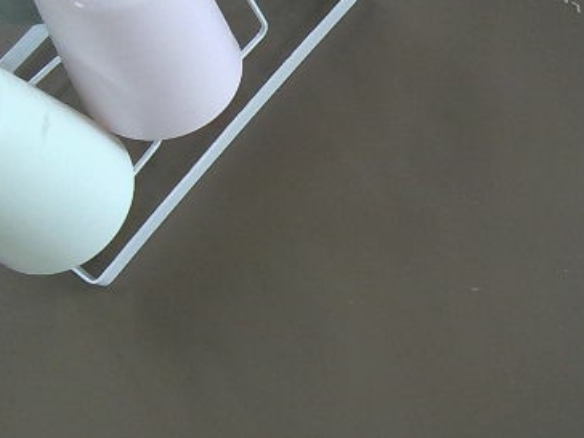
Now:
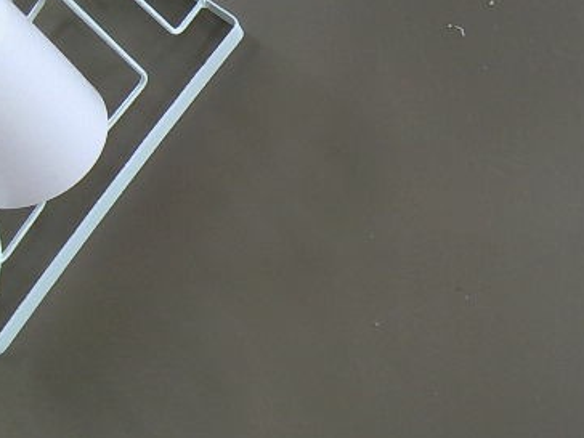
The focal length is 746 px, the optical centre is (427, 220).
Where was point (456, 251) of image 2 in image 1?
[557, 223]
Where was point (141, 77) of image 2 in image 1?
[262, 27]
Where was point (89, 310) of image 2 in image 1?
[195, 250]
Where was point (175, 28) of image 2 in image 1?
out of view
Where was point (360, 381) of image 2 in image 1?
[454, 342]
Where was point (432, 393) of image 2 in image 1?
[524, 361]
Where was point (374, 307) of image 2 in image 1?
[473, 271]
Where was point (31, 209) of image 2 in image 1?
[148, 146]
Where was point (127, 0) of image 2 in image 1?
out of view
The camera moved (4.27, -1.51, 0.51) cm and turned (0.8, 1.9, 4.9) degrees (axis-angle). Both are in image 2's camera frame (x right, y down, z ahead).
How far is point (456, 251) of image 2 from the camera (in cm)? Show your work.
In image 1: (557, 223)
Lens distortion: small
Without the rotation = (557, 223) rotated by (-0.8, -1.9, -4.9) degrees = (532, 223)
Disparity in x = 532 - 456 = 76 px
Pixels from centre = 532 - 427 = 105 px
Depth = (focal length * move right - pixels from centre * move ahead) / disparity = (746 * 4.27 - 105 * 0.51) / 76 = (3185.42 - 53.55) / 76 = 3131.87 / 76 = 41.2 cm
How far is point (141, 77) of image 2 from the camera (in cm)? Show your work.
In image 1: (262, 27)
Lens distortion: small
Without the rotation = (262, 27) rotated by (-0.8, -1.9, -4.9) degrees = (221, 52)
Disparity in x = 221 - 141 = 80 px
Pixels from centre = 221 - 427 = -206 px
Depth = (focal length * move right - pixels from centre * move ahead) / disparity = (746 * 4.27 - (-206) * 0.51) / 80 = (3185.42 - (-105.06)) / 80 = 3290.48 / 80 = 41.1 cm
